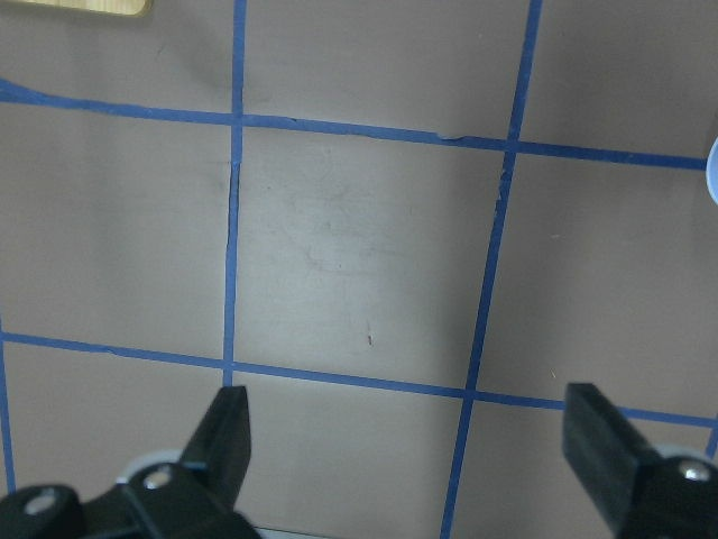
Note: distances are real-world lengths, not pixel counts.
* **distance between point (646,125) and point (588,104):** 0.052m
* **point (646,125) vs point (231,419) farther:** point (646,125)
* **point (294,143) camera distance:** 0.458m
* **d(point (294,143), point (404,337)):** 0.204m
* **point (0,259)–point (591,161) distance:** 0.555m
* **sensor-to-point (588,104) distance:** 0.433m
